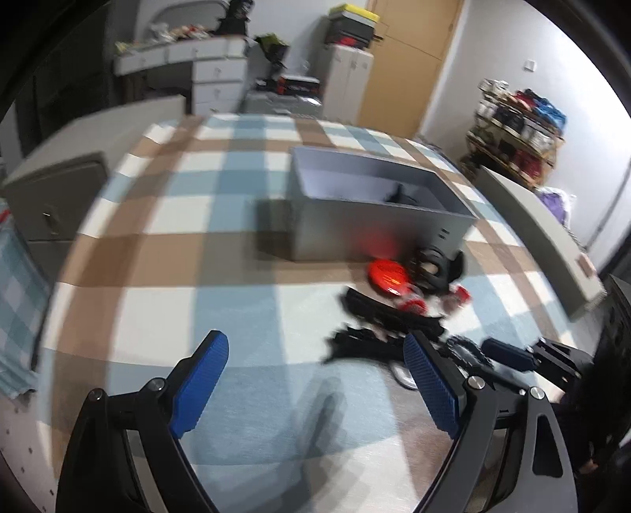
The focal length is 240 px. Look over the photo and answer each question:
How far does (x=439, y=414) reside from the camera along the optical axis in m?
0.068

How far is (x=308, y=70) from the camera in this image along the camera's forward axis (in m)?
1.504

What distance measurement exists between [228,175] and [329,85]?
1480 mm

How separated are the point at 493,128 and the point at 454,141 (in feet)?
1.953

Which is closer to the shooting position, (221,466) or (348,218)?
(221,466)

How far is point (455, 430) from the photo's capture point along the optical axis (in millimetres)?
56

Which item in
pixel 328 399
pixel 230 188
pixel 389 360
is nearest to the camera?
pixel 328 399

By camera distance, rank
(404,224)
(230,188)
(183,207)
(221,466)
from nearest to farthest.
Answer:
(221,466)
(404,224)
(183,207)
(230,188)

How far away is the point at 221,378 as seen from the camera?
5.14 inches

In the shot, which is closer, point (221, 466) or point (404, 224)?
point (221, 466)

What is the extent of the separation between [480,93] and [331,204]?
89.89 inches

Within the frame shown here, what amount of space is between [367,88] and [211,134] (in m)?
2.038

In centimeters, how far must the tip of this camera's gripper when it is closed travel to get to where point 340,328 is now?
4.5

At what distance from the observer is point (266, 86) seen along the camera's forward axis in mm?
1151

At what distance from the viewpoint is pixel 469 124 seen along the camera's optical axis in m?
1.515

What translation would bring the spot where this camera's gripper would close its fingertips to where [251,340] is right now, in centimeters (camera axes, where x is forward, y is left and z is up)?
(2.1, 4.3, -1.2)

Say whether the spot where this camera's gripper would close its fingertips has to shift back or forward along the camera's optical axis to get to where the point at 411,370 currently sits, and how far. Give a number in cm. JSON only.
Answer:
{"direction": "back", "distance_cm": 3.0}

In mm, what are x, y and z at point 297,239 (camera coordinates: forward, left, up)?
(185, 14, 23)

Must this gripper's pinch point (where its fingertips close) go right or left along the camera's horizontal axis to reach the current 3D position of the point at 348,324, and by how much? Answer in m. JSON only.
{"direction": "right", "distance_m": 0.024}

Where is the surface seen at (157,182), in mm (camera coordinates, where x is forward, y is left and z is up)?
(244, 200, 110)

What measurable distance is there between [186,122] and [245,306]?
0.445 m

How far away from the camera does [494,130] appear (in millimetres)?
1148

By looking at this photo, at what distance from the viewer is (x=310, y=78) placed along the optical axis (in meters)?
1.088

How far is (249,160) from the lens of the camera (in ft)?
1.021

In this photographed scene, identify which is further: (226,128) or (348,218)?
(226,128)

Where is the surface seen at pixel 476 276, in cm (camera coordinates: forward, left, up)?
(24.5, -19.2, -0.7)

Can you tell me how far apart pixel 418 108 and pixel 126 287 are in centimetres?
265.1
